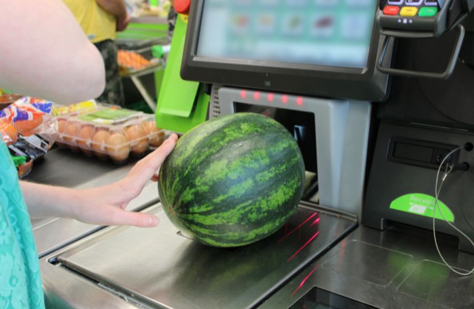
Prompt: Okay, and how long is the metal weighing platform?
Response: ~46.4 centimetres

Prompt: Compute the depth of the egg carton in camera coordinates.
Response: ~149.8 centimetres

Prompt: What's the spatial distance between the watermelon at (232, 180) and the metal weighing platform at (186, 264)?
Response: ~14.5 centimetres

Prompt: Does the watermelon at (232, 180) surpass 50 centimetres in width? (yes/no)
Response: No

Prompt: i need the depth for the metal weighing platform
Response: ~111.4 centimetres

